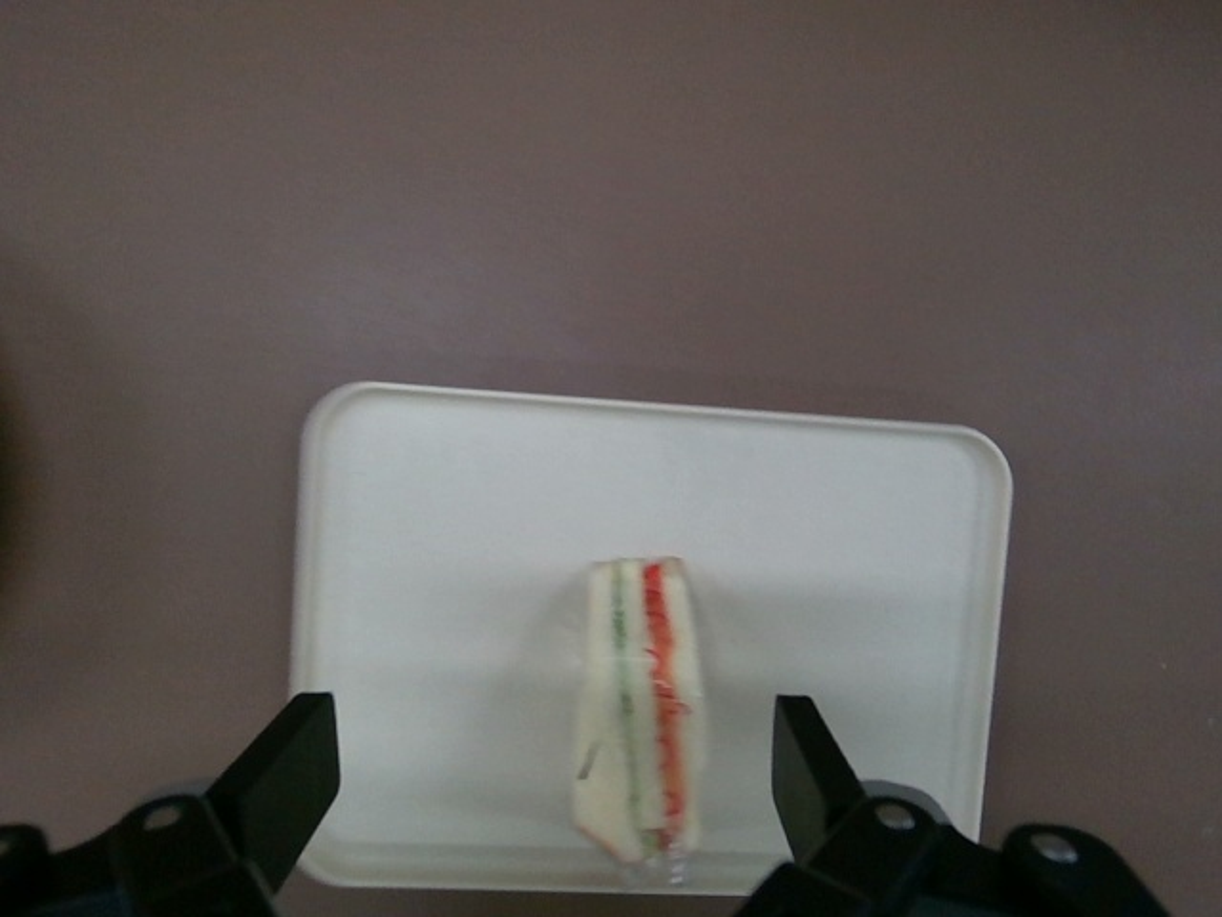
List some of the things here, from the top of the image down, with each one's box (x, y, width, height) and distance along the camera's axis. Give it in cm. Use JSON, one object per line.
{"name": "white plastic tray", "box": [292, 384, 718, 510], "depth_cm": 39.5}
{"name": "wrapped sandwich", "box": [573, 558, 132, 325], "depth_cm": 33.1}

